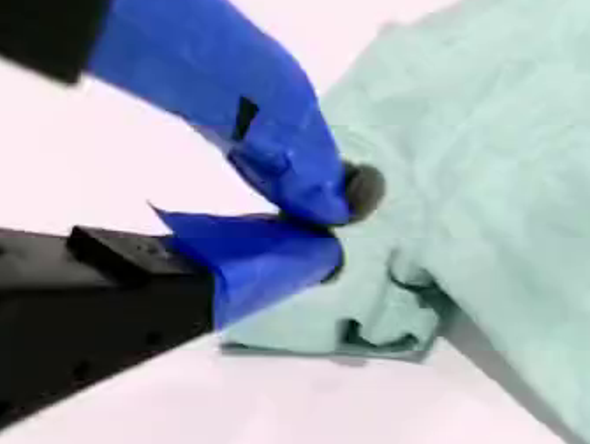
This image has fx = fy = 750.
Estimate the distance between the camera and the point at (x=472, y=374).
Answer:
about 20 cm
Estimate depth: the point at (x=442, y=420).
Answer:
about 20 cm
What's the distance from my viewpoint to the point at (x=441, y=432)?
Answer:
about 19 cm
